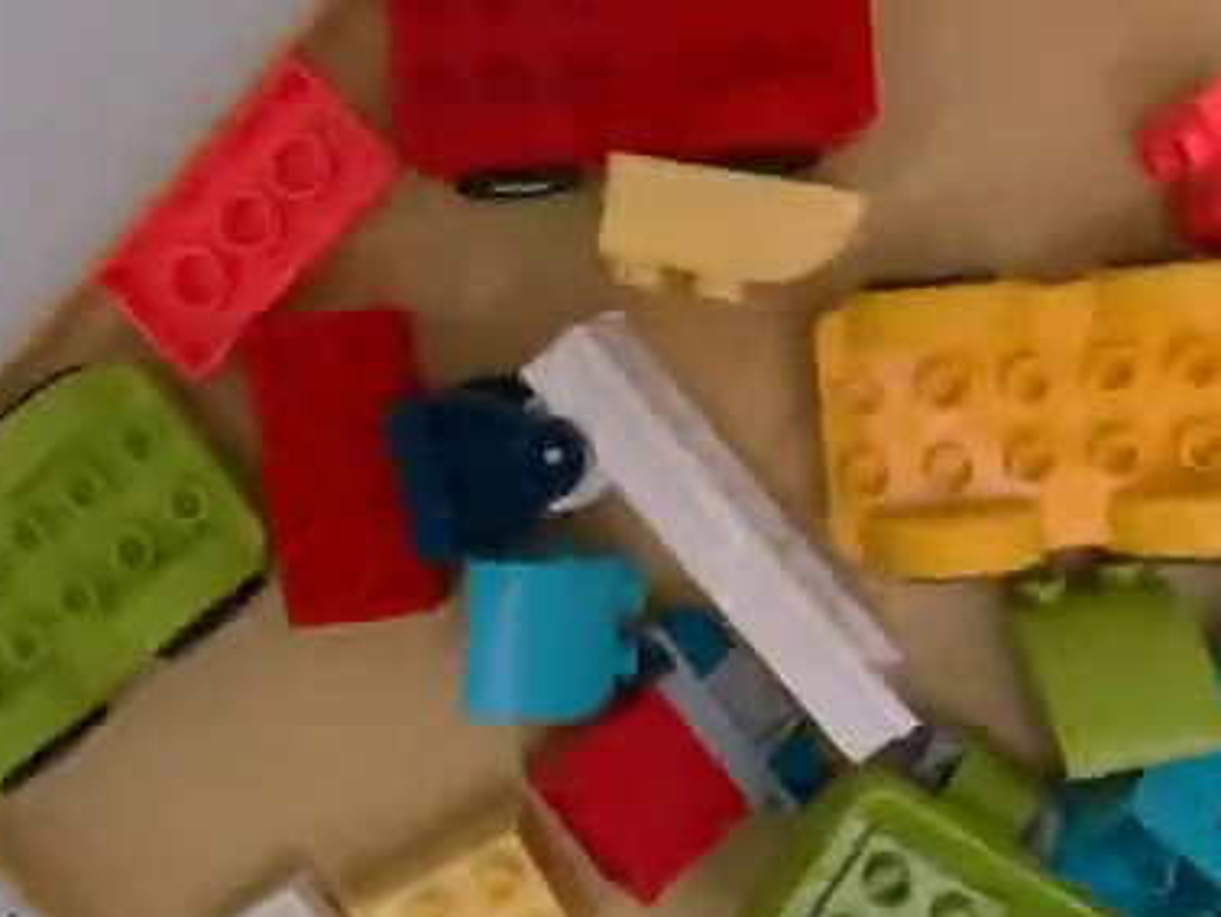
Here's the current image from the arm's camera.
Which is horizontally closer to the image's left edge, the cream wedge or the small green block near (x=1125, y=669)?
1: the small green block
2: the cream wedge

2

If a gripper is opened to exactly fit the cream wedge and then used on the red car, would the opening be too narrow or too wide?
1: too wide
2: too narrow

2

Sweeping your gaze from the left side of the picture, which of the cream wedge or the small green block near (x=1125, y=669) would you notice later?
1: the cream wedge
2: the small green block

2

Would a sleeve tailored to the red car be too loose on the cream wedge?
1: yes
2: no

1

